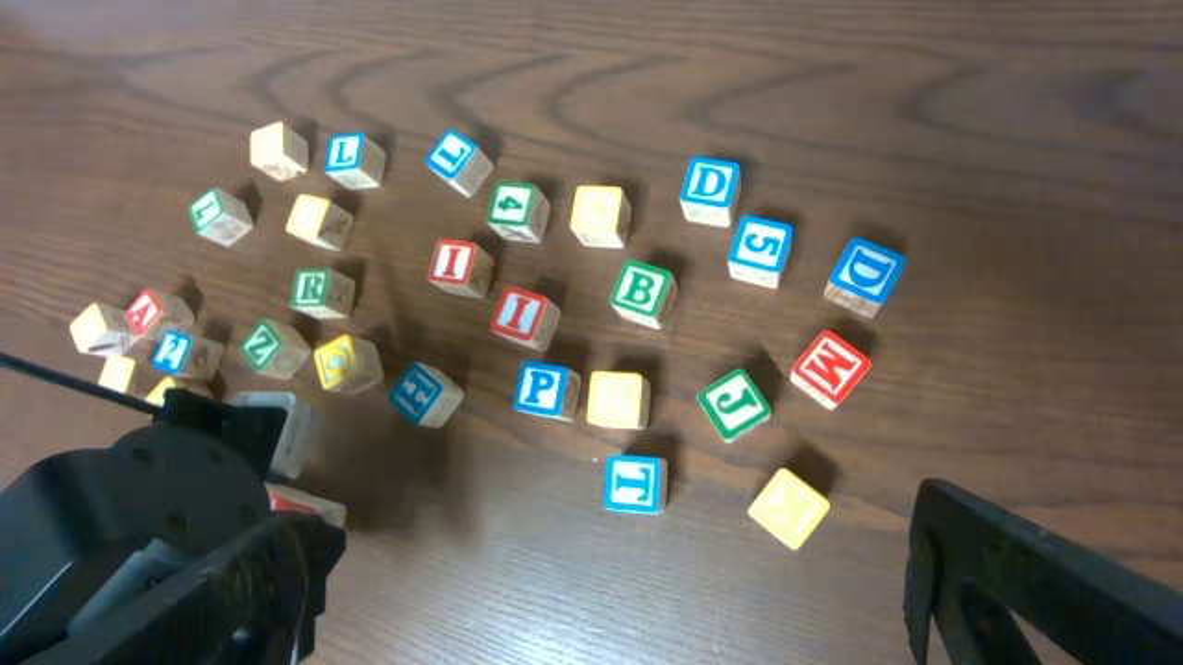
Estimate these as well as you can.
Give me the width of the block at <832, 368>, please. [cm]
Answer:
Looks like 3.0cm.
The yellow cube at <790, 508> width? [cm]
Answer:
I'd put it at 3.1cm.
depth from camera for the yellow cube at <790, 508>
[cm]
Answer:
It's roughly 30.6cm from the lens.
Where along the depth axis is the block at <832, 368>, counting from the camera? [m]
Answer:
Maybe 0.315m.
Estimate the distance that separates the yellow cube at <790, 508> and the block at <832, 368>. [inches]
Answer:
3.0in
